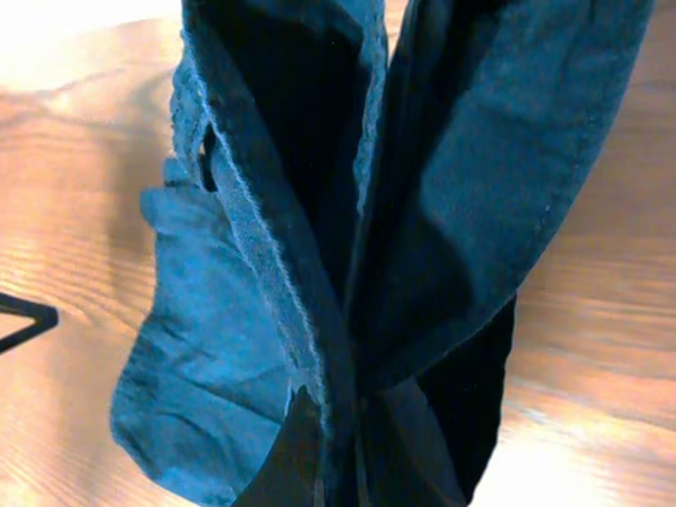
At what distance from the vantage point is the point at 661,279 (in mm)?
268

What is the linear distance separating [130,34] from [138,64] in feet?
0.155

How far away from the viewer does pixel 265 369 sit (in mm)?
373

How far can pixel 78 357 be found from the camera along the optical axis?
0.479 metres

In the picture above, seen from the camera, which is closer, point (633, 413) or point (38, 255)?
point (633, 413)

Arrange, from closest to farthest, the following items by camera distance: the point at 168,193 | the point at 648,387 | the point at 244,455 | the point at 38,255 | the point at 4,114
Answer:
1. the point at 648,387
2. the point at 244,455
3. the point at 168,193
4. the point at 38,255
5. the point at 4,114

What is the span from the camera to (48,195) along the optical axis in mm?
543

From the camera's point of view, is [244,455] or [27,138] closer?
[244,455]

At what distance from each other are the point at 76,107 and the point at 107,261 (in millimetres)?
208

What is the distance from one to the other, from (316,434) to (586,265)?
0.267 m

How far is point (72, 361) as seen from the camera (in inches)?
18.92

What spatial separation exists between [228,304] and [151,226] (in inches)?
5.21

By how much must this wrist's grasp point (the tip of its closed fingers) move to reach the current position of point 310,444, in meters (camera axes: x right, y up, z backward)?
(-0.004, 0.005, 0.023)

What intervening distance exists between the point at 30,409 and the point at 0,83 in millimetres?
451

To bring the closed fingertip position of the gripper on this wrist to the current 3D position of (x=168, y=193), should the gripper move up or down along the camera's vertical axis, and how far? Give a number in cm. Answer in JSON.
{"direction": "up", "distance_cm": 9.3}

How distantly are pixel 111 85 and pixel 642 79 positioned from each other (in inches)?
20.44

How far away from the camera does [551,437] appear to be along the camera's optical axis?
0.923 feet

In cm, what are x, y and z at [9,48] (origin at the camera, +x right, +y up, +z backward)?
(-46.4, 29.0, -63.8)

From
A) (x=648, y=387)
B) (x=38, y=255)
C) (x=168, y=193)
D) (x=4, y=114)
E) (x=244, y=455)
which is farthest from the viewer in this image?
(x=4, y=114)

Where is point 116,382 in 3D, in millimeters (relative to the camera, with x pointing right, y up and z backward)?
(-218, -127, -448)

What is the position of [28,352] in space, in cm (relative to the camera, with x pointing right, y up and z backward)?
(-35.1, -11.3, -51.5)

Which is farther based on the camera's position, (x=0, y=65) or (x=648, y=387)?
(x=0, y=65)

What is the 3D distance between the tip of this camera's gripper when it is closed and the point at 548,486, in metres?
0.249

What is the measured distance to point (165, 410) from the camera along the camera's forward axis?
1.347ft

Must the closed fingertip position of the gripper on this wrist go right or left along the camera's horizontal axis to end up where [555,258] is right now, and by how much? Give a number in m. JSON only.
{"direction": "right", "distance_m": 0.141}

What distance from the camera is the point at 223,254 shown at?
0.408 metres

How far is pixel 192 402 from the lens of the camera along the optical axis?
15.70 inches
